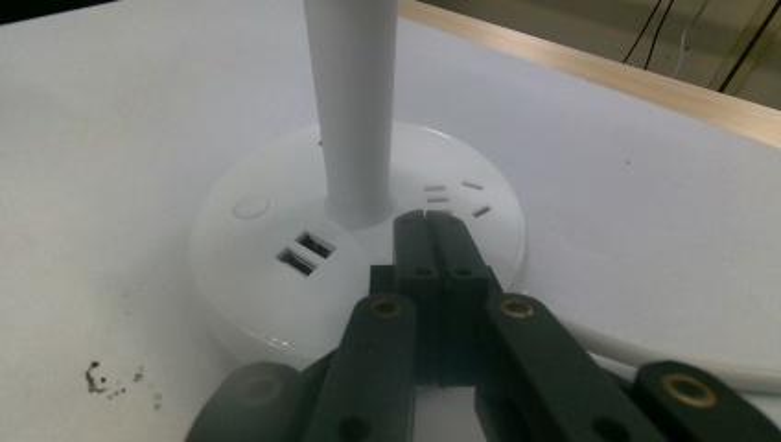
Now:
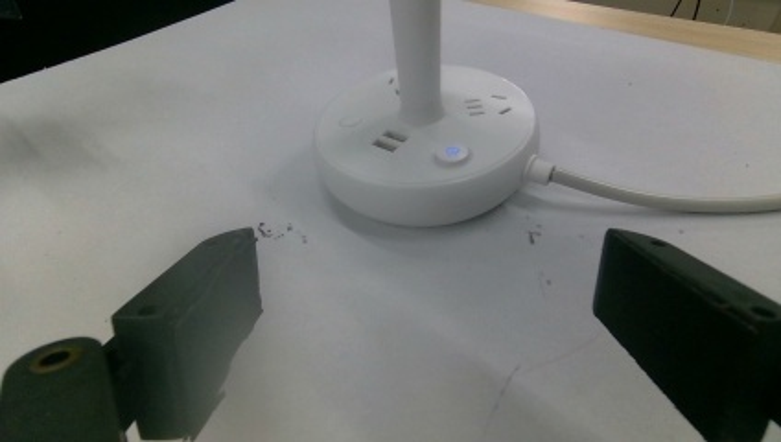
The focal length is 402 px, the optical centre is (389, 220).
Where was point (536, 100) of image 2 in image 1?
[515, 175]
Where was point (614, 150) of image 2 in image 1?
[618, 263]
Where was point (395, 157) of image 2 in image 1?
[310, 287]
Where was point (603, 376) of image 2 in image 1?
out of view
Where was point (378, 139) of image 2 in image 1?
[289, 247]
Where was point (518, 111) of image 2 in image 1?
[500, 213]
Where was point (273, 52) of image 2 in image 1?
[185, 69]
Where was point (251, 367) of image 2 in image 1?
out of view
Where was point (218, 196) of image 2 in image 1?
[39, 301]
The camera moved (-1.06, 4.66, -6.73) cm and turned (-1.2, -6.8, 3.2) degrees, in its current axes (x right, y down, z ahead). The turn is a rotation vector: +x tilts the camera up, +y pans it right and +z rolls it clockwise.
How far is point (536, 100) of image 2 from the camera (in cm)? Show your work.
Match in image 1: (515, 175)
Lens distortion: small
With the camera's turn undone = (515, 175) rotated by (1.2, 6.8, -3.2) degrees = (567, 155)
Disparity in y = 155 - 100 = 55 px
Pixels from centre = 155 - 220 = -65 px
Depth = (focal length × move down - pixels from centre × move ahead) / disparity = (402 × 4.66 - (-65) × (-6.73)) / 55 = (1873.32 - 437.45) / 55 = 1435.87 / 55 = 26.1 cm
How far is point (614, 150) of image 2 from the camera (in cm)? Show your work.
Match in image 1: (618, 263)
Lens distortion: small
With the camera's turn undone = (618, 263) rotated by (1.2, 6.8, -3.2) degrees = (688, 242)
Disparity in y = 242 - 150 = 92 px
Pixels from centre = 242 - 220 = 22 px
Depth = (focal length × move down - pixels from centre × move ahead) / disparity = (402 × 4.66 - 22 × (-6.73)) / 92 = (1873.32 - (-148.06)) / 92 = 2021.38 / 92 = 22.0 cm
